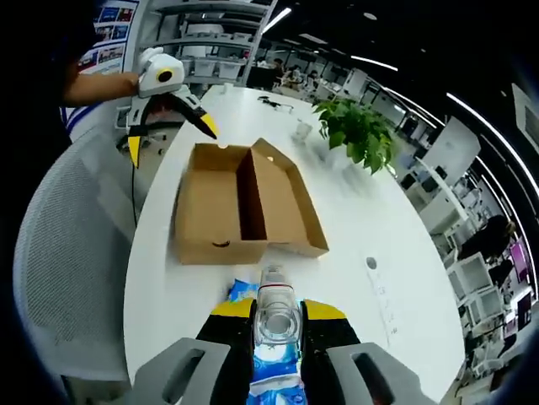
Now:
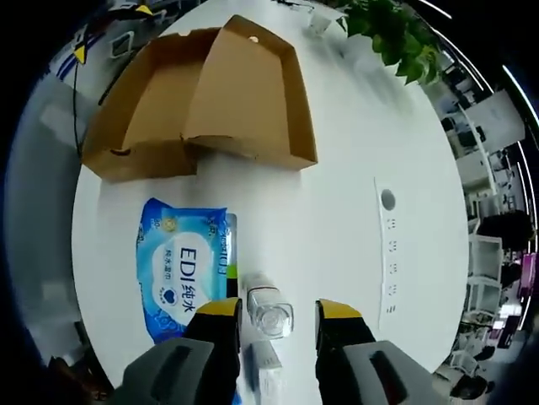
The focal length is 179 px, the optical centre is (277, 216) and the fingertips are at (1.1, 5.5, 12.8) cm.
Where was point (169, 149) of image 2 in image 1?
[256, 246]
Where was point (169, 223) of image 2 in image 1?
[251, 294]
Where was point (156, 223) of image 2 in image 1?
[241, 294]
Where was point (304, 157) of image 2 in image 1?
[320, 247]
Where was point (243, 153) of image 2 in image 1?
[290, 249]
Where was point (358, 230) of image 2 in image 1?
[357, 286]
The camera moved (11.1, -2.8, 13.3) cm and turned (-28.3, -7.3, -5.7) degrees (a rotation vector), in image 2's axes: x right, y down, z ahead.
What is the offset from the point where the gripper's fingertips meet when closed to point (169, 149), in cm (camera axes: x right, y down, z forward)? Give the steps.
In image 1: (256, 246)
Lens distortion: too large to triangulate
Estimated depth ≈ 14.6 cm
Right of the camera ≈ -10.8 cm
Down from the camera ≈ -6.7 cm
From the fingertips = (right, down, depth) − fingertips = (-10.8, -6.7, 14.6) − (1.1, 5.5, 12.8) = (-11.9, -12.2, 1.8) cm
Would closing now pinch that exact spot? no
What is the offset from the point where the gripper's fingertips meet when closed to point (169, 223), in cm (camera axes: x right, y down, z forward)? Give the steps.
In image 1: (251, 294)
Lens distortion: too large to triangulate
Estimated depth ≈ 17.2 cm
Right of the camera ≈ -11.9 cm
Down from the camera ≈ 0.7 cm
From the fingertips = (right, down, depth) − fingertips = (-11.9, 0.7, 17.2) − (1.1, 5.5, 12.8) = (-13.0, -4.8, 4.4) cm
Would closing now pinch that exact spot? no
